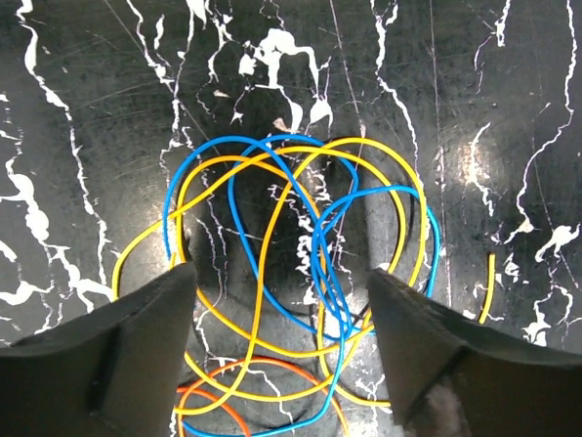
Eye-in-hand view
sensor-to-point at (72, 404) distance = 6 cm
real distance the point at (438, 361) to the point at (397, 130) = 10 cm
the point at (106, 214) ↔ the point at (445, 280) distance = 15 cm
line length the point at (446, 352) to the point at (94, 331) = 8 cm
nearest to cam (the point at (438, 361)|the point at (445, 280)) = the point at (438, 361)
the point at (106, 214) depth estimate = 16 cm
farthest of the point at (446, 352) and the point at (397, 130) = the point at (397, 130)
